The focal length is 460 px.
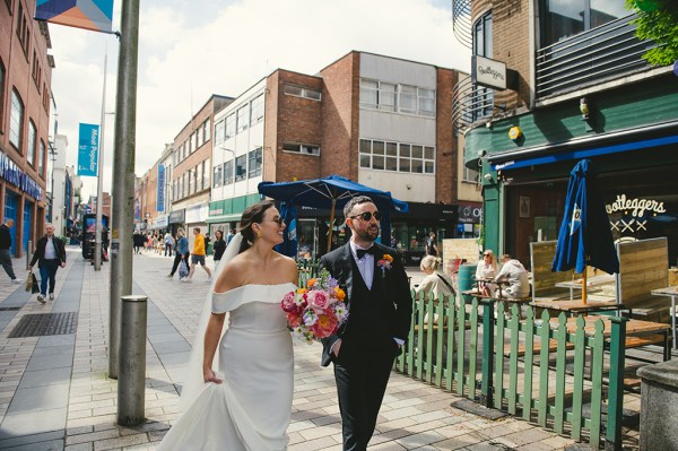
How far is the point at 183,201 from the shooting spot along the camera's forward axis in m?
46.2

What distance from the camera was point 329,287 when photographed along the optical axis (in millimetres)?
2711

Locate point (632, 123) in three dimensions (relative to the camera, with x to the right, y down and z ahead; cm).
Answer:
(552, -191, 860)

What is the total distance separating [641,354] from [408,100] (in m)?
22.8

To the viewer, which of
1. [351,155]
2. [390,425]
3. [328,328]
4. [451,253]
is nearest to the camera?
[328,328]

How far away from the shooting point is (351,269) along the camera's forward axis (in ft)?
9.62

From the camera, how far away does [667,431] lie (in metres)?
2.97

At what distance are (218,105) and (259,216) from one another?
37.4 meters

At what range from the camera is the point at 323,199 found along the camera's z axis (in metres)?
9.46

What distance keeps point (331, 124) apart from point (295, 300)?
25.2 m

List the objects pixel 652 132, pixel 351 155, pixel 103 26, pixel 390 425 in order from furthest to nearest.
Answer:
pixel 351 155
pixel 652 132
pixel 103 26
pixel 390 425

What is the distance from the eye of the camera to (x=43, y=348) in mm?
6242

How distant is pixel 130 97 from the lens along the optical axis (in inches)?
188

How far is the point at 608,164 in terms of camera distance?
912 cm

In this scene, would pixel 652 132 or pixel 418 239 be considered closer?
pixel 652 132

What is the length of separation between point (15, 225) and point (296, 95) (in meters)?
16.2

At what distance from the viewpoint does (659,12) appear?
3.80 meters

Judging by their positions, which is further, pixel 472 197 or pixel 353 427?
pixel 472 197

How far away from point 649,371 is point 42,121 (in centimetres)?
3354

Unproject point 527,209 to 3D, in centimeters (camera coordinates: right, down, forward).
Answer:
(474, -40, 1151)

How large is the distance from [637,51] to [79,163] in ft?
83.0

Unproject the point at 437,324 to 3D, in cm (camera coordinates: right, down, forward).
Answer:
(112, 112, 517)

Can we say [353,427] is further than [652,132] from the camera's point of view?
No
